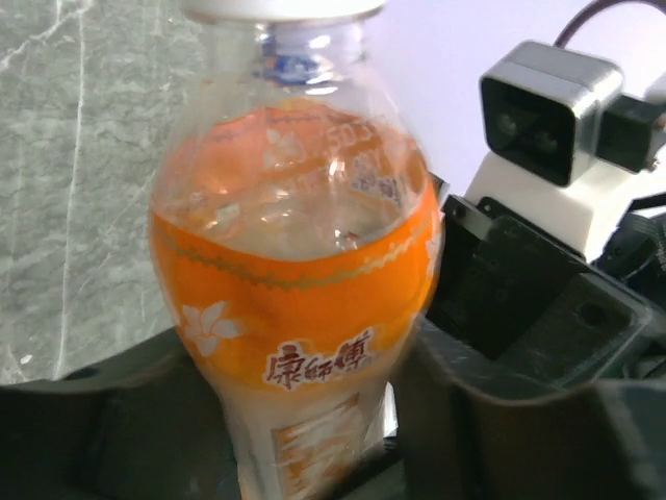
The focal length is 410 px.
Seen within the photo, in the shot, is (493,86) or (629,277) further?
(629,277)

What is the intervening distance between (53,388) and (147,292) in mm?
378

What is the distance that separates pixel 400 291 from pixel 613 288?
0.289ft

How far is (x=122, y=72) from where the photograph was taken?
405 mm

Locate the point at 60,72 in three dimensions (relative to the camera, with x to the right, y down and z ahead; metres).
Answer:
(-0.236, -0.157, 0.351)

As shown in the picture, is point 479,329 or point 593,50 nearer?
point 479,329

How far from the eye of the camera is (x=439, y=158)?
2.246 ft

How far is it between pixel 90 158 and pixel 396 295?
14.81 inches

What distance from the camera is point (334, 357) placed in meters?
0.088

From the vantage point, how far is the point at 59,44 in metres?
0.353

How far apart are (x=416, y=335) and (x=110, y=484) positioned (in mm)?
70

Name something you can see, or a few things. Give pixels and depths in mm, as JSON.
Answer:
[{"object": "bottle", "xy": [297, 271], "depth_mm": 77}]

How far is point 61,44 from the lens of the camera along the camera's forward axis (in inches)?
13.96

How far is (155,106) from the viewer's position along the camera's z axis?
439 mm

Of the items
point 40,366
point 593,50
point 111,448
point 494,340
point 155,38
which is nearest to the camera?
point 111,448

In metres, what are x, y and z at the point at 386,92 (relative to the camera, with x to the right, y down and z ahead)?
(0.094, -0.273, 0.692)

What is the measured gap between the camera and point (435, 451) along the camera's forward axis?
0.078 m

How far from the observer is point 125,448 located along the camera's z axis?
0.213 ft
